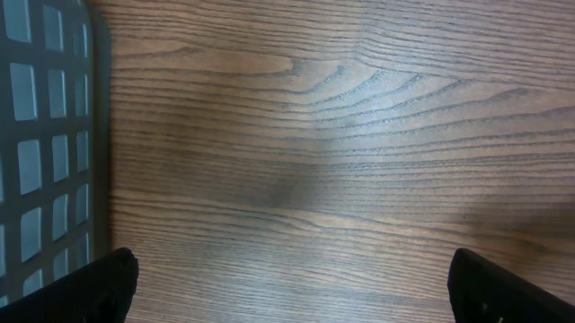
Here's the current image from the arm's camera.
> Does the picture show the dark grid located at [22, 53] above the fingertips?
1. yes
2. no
1
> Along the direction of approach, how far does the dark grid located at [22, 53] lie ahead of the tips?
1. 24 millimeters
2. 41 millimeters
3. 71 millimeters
3
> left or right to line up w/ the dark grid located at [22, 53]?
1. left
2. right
1
